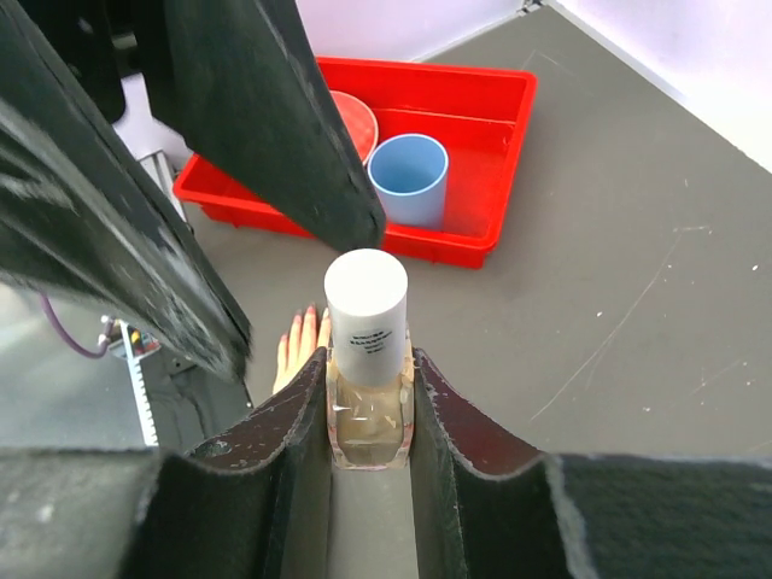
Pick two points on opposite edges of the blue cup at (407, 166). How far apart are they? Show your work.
True span ~ 10.3 cm
Opposite edges: (401, 225), (411, 134)
Span in pixels = sqrt((411 - 401)**2 + (225 - 134)**2) = 92 px
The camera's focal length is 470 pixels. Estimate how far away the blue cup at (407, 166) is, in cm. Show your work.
Depth = focal length * true span / span in pixels = 470 * 10.3 / 92 = 52.6 cm
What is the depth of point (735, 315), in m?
0.515
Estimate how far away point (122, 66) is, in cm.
11.8
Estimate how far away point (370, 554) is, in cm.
45.8
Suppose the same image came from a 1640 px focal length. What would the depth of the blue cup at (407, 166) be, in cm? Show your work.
Depth = focal length * true span / span in pixels = 1640 * 10.3 / 92 = 183.6 cm
